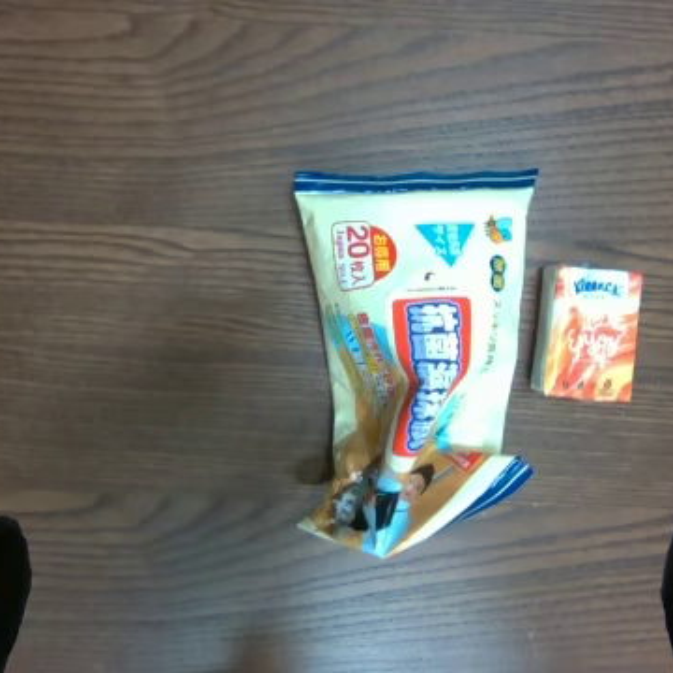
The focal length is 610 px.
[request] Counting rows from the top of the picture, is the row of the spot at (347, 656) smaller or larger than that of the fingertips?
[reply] larger
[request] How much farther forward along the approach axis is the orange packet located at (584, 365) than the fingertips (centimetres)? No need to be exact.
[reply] around 23 cm
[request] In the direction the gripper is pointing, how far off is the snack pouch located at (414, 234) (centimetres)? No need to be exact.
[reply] around 25 cm
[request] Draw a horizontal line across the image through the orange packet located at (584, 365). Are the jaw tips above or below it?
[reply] below
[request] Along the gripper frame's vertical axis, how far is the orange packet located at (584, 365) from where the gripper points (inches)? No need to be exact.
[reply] 4 in down
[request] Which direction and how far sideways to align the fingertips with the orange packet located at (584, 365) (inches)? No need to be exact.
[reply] 6 in to the right
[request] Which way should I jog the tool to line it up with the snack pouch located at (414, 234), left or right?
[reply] right
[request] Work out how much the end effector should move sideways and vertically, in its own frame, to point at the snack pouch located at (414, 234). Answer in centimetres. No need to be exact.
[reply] 4 cm to the right, then 2 cm down
